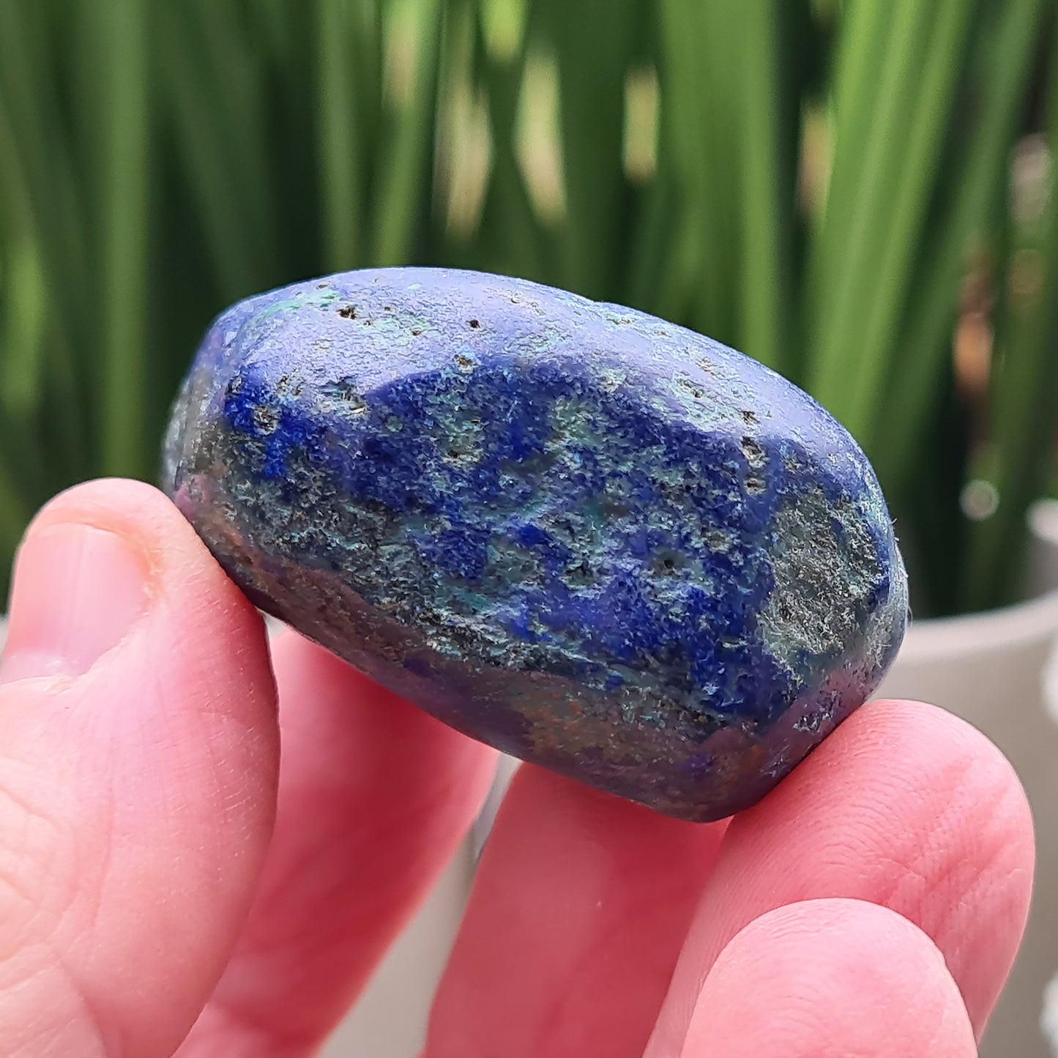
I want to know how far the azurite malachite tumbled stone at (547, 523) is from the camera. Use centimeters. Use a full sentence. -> Along the camera's viewing axis, the azurite malachite tumbled stone at (547, 523) is 8.9 cm out.
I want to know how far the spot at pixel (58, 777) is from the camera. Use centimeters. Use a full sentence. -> Along the camera's viewing axis, the spot at pixel (58, 777) is 8.9 cm out.
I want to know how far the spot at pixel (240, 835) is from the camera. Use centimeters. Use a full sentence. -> Along the camera's viewing axis, the spot at pixel (240, 835) is 9.3 cm out.
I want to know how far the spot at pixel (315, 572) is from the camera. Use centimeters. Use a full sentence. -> Along the camera's viewing axis, the spot at pixel (315, 572) is 9.0 cm out.
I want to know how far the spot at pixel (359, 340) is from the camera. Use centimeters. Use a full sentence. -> Along the camera's viewing axis, the spot at pixel (359, 340) is 9.1 cm out.
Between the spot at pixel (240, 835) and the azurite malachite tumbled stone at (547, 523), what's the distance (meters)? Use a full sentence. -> The real-world distance between the spot at pixel (240, 835) and the azurite malachite tumbled stone at (547, 523) is approximately 0.027 m.
